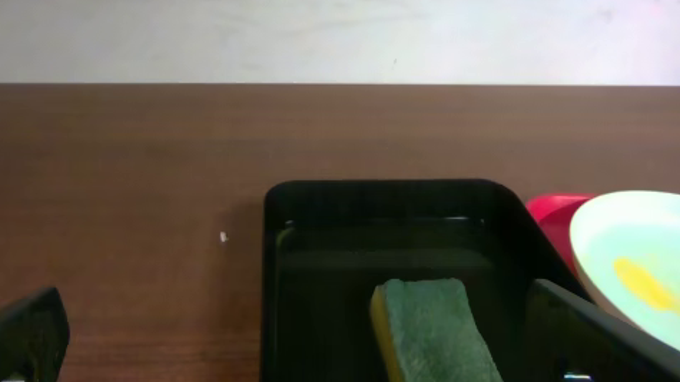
How far left/right must the TCP travel to sit in line with the black tray near [358, 232] (m)?

Right by 0.047 m

How far left/right must the TCP travel to sit in line with the sponge (m)?

Right by 0.074 m

How far to go forward till I'm level with the black tray near [358, 232] (m)?

~0.227 m

